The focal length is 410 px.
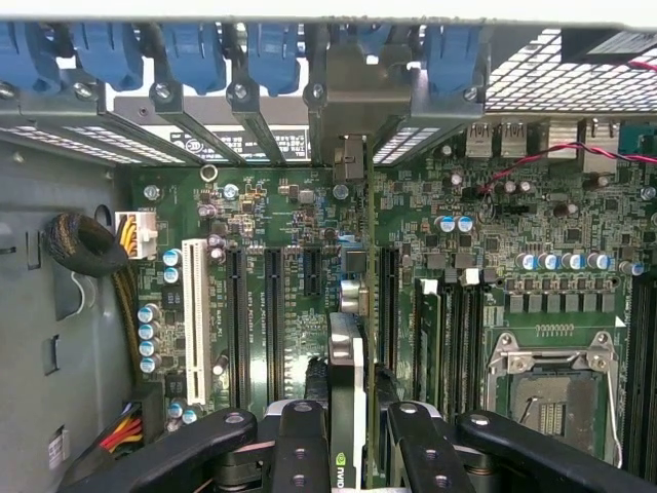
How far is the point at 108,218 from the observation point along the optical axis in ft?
0.673

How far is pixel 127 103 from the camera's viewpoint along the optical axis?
0.111 metres

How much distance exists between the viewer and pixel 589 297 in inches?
8.59

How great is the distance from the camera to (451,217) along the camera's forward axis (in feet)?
0.699

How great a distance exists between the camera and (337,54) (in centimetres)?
10.4

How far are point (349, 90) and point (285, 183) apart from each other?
114mm

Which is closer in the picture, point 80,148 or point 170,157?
point 80,148

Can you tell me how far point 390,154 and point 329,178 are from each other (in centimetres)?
4.9

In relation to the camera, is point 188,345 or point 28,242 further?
point 188,345

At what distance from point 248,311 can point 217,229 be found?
47mm

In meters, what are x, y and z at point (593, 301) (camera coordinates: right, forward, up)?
(0.145, 0.218, -0.027)

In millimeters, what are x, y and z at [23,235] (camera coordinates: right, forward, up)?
(-110, 144, 6)

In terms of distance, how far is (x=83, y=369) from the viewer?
0.592ft

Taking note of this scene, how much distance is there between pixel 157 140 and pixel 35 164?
1.88 inches

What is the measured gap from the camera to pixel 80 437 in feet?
0.583

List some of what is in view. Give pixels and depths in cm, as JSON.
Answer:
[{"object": "open processor socket", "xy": [549, 394], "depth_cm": 22.7}, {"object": "gpu", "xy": [346, 354], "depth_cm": 13.6}]

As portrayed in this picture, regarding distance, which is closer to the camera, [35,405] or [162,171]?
[35,405]

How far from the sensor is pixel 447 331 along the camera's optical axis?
22.3 centimetres
